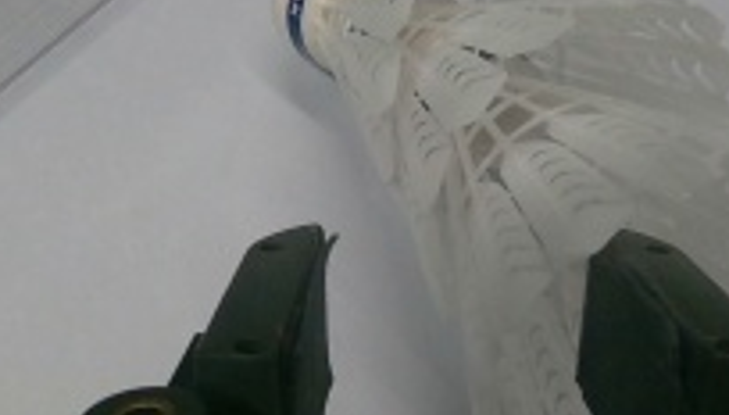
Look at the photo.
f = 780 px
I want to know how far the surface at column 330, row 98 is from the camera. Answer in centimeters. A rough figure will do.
19 centimetres
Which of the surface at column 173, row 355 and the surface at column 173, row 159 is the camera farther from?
the surface at column 173, row 159
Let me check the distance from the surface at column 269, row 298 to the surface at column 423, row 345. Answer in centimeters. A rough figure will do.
7 centimetres
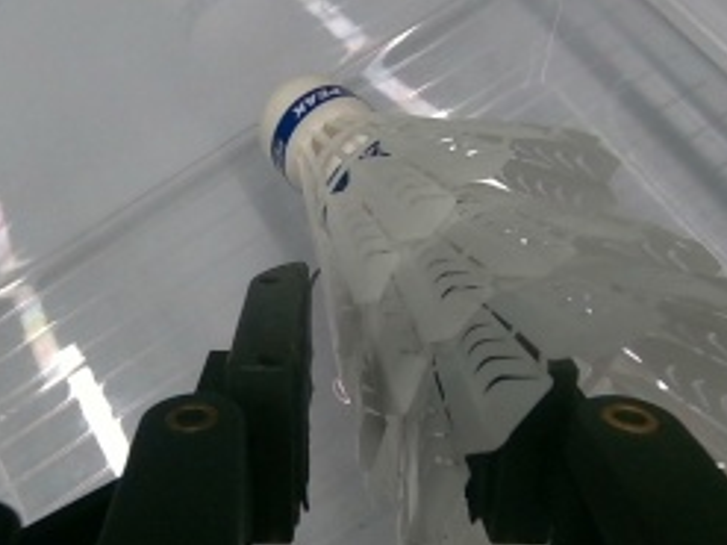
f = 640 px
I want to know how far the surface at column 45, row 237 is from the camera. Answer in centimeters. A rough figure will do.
18 centimetres
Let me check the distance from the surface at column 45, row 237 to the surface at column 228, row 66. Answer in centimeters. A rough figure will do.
7 centimetres
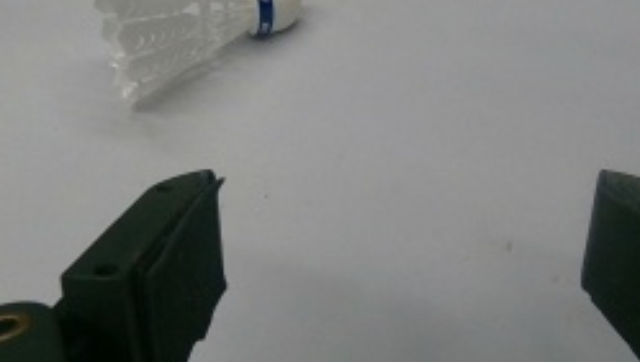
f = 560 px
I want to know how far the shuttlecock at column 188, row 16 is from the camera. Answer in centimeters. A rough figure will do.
20 centimetres
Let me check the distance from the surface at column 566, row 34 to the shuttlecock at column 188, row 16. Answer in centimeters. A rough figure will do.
14 centimetres
